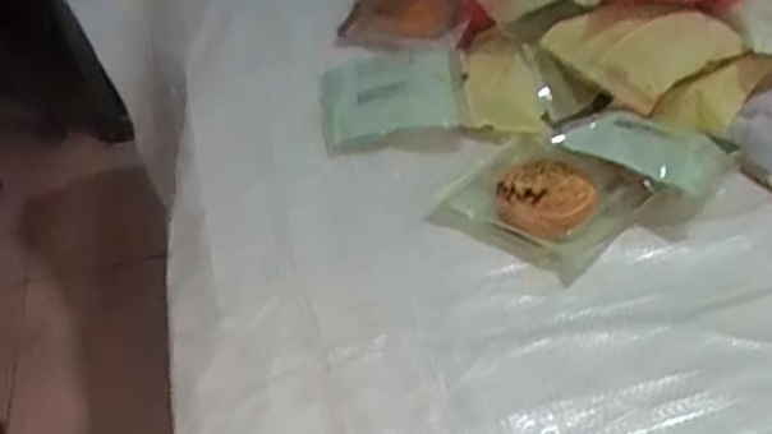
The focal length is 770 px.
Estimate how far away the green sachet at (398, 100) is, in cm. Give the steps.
Edges: (321, 107), (455, 88)
Real span ≈ 11.2 cm
Span in the image = √((455 - 321)² + (107 - 88)²) = 135 px
Depth = focal length × real span / span in the image = 770 × 11.2 / 135 = 63.9 cm
